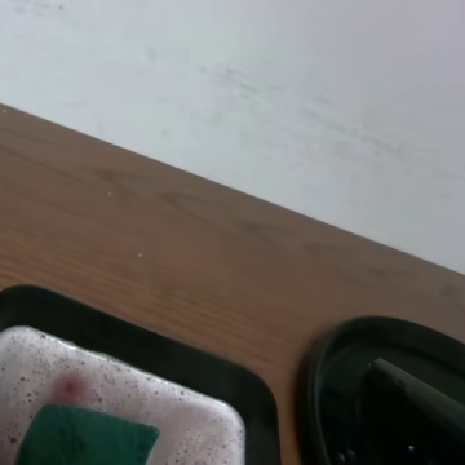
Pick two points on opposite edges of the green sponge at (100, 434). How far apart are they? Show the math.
Physical span ≈ 6.9 cm
Edge pixels: (26, 434), (158, 434)
Span in pixels = 158 - 26 = 132 px
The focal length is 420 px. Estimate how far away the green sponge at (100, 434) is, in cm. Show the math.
Depth = focal length · physical span / span in pixels = 420 · 6.9 / 132 = 22.0 cm
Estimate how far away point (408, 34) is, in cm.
50.6
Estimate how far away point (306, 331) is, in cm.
40.6
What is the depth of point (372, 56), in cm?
51.9
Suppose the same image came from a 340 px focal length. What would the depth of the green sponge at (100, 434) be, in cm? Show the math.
Depth = focal length · physical span / span in pixels = 340 · 6.9 / 132 = 17.8 cm
